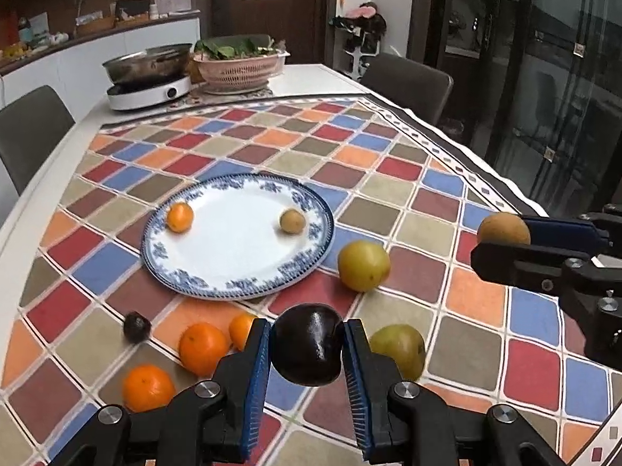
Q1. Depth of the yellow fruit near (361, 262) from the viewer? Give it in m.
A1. 0.284 m

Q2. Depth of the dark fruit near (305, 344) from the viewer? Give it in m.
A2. 0.108 m

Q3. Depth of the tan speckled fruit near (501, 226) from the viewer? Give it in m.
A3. 0.128 m

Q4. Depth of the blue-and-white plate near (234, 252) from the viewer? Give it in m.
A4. 0.343 m

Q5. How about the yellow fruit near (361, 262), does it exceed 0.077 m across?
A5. No

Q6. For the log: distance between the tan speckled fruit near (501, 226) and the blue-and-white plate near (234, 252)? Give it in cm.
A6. 27.1 cm

